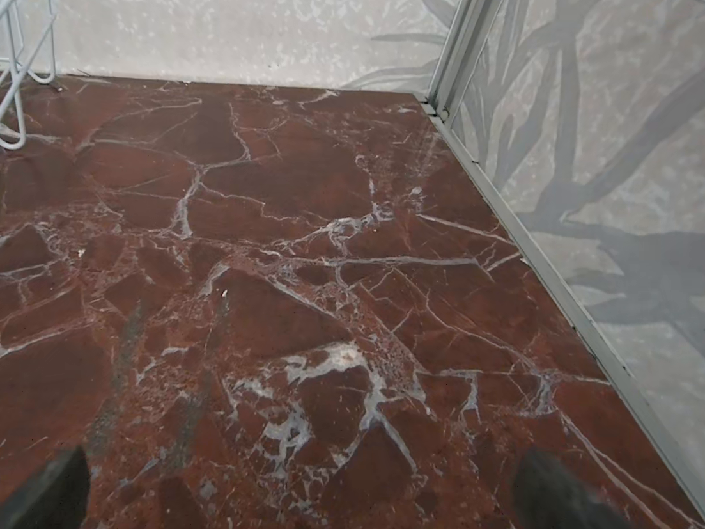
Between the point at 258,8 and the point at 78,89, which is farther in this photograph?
the point at 258,8

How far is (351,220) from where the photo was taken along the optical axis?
14.19 inches

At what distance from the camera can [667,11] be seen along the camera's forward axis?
0.343m

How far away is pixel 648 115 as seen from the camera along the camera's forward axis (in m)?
0.362

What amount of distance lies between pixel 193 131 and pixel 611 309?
1.311 ft

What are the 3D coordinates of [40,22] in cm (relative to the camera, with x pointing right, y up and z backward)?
(-32.9, 23.9, -39.5)

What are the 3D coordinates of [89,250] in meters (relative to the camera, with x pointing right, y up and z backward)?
(-0.182, 0.009, -0.276)

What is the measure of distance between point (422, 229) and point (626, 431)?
179 millimetres

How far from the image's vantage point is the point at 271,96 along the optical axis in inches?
18.17

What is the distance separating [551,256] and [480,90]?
0.214m

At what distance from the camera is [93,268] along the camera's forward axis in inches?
10.57

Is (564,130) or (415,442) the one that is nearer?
(415,442)

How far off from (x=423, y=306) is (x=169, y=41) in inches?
15.43

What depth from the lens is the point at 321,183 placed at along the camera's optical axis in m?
0.383

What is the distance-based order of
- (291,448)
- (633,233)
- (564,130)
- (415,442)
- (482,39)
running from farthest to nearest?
(482,39), (564,130), (633,233), (415,442), (291,448)

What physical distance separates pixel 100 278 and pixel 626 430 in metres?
0.340

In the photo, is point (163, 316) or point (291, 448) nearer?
point (291, 448)

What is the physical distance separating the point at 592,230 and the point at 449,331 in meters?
0.194

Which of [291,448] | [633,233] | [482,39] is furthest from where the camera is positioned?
[482,39]

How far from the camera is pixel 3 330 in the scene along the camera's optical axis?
22.9 centimetres

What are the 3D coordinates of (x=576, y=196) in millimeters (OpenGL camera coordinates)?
(204, 62, -429)

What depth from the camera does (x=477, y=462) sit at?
257 millimetres

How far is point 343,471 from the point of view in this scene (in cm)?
23.5
